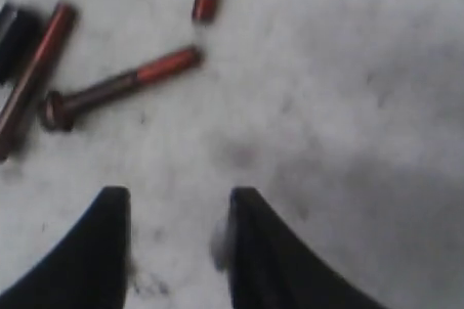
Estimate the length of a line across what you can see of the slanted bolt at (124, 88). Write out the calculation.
Real size ~ 7.1 cm
Edges: (39, 117), (198, 64)
Size in pixels = sqrt((198 - 39)**2 + (117 - 64)**2) = 168 px
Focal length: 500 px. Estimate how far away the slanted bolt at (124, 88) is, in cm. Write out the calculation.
Depth = focal length * real size / size in pixels = 500 * 7.1 / 168 = 21.1 cm
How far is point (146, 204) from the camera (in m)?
0.21
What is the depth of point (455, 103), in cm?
18.9
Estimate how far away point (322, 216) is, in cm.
19.8
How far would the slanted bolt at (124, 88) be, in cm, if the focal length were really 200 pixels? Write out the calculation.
Depth = focal length * real size / size in pixels = 200 * 7.1 / 168 = 8.5 cm
